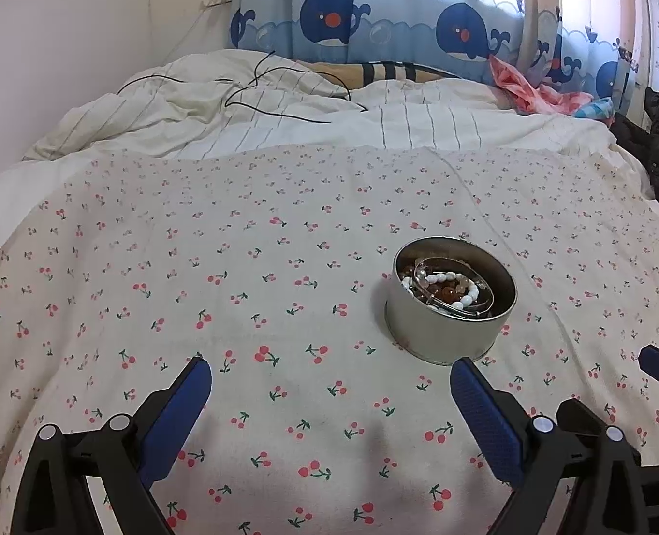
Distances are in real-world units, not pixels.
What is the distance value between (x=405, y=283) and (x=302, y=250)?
11.2 cm

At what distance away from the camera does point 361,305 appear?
9.35 inches

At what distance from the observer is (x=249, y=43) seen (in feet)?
2.54

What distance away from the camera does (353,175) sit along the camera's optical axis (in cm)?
40.9

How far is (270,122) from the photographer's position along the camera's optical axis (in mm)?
605

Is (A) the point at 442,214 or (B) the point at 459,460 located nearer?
(B) the point at 459,460

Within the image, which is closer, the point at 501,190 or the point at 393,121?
the point at 501,190

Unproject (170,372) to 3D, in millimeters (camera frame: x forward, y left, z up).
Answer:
(189, 118, -77)

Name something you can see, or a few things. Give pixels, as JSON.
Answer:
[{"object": "thin clear bangle", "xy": [471, 296]}]

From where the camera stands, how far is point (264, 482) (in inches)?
5.35

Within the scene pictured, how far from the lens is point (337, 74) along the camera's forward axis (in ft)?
2.61

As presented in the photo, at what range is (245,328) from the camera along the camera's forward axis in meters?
0.22

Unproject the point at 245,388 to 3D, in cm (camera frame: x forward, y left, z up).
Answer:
(18.5, 5.7, -8.1)

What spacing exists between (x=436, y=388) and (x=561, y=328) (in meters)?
0.14

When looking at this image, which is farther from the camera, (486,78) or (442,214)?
(486,78)

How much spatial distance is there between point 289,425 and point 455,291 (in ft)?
0.48

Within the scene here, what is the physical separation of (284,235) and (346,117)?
15.99 inches

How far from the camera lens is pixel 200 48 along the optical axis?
29.17 inches
